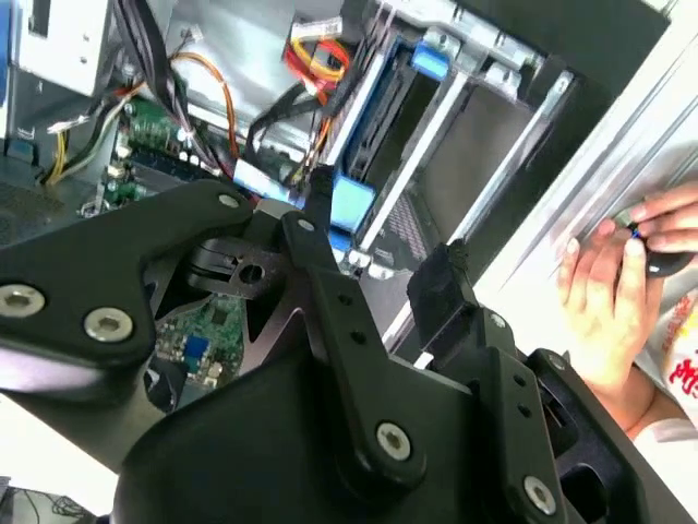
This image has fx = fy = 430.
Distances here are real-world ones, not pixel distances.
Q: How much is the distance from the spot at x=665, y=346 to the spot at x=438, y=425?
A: 70.7 centimetres
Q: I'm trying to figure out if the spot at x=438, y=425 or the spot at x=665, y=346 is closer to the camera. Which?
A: the spot at x=438, y=425
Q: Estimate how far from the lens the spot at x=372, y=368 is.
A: 7.4 centimetres
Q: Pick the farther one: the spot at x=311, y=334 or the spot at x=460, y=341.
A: the spot at x=460, y=341
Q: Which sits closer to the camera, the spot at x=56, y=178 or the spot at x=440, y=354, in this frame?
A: the spot at x=440, y=354
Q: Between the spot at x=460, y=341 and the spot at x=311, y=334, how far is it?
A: 5.6 centimetres
